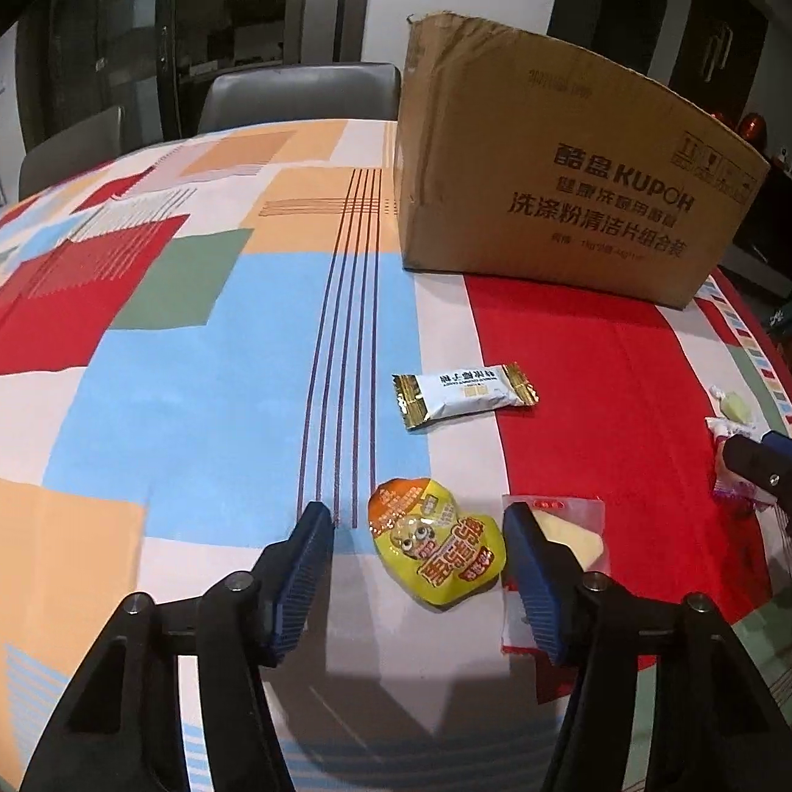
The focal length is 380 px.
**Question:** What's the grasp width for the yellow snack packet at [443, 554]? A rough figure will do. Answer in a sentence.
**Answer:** A gripper closing on the yellow snack packet at [443, 554] needs an opening of about 3cm.

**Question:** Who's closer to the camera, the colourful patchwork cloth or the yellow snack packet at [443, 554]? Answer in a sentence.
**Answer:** Looking at the colourful patchwork cloth and the yellow snack packet at [443, 554], what sits nearer the lens is the yellow snack packet.

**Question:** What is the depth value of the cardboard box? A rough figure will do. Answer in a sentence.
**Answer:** From where the picture was taken, the cardboard box is about 15cm away.

